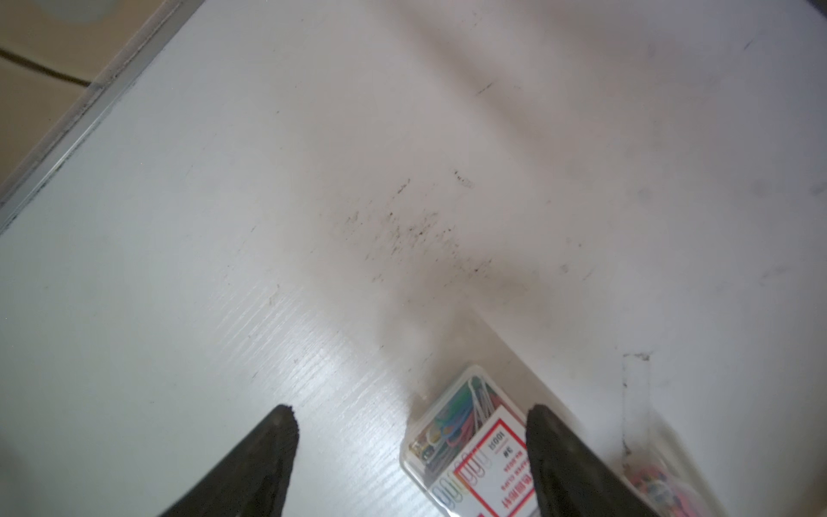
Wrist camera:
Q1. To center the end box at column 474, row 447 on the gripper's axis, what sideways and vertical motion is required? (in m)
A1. Go 0.03 m to the right and 0.03 m down.

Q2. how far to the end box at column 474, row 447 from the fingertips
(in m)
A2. The gap is 0.04 m.

